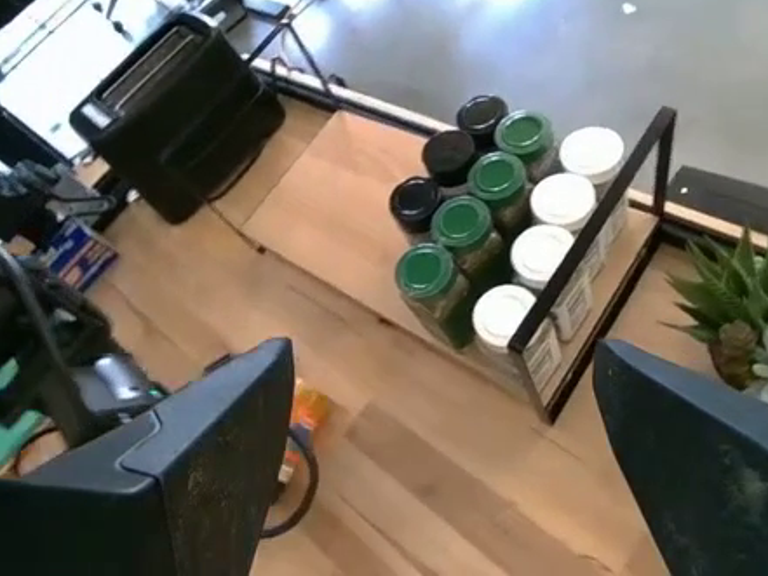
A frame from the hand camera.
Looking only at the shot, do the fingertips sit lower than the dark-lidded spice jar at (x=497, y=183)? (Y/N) Y.
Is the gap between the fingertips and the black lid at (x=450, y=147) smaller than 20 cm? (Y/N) N
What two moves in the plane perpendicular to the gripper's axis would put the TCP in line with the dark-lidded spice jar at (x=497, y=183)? To line the gripper up with the dark-lidded spice jar at (x=497, y=183) in its own frame, it should move 6.7 cm to the right and 3.5 cm down.
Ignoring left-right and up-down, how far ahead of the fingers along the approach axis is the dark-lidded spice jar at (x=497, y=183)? That'd be 32.7 cm.
